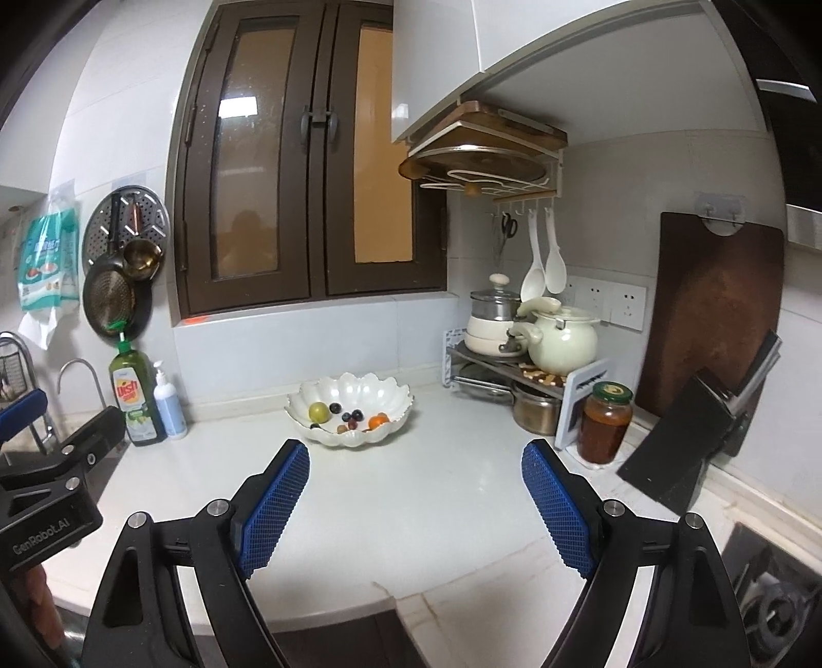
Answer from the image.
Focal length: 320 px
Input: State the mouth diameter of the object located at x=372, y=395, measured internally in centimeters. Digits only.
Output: 26.4
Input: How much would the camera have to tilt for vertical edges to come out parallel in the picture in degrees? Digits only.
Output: 14
